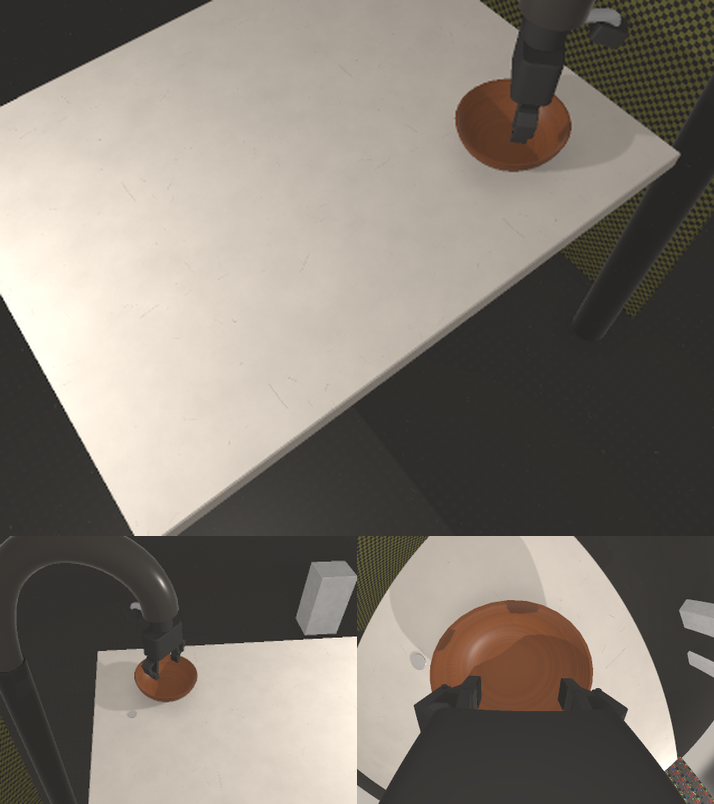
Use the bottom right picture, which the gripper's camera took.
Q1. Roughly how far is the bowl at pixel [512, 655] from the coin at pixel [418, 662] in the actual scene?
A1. Around 11.4 centimetres.

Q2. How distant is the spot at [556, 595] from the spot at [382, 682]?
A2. Around 25.5 centimetres.

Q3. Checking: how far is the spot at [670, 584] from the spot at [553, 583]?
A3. Around 172.5 centimetres.

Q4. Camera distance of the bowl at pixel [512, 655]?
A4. Around 19.2 centimetres.

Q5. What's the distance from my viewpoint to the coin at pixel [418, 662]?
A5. Around 17.7 centimetres.

